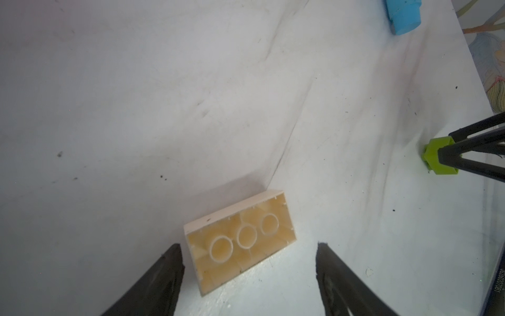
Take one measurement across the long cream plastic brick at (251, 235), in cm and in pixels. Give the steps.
Physical span ~ 6.1 cm
Edges: (192, 260), (290, 219)
Span in the image = sqrt((290 - 192)**2 + (260 - 219)**2) = 106 px
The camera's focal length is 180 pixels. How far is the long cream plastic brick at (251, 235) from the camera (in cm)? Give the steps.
Distance = focal length * physical span / span in the image = 180 * 6.1 / 106 = 10.4 cm
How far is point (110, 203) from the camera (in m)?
0.097
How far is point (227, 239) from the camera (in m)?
0.097
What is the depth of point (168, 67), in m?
0.117
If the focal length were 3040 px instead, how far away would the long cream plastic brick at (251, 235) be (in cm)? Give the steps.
Distance = focal length * physical span / span in the image = 3040 * 6.1 / 106 = 174.9 cm
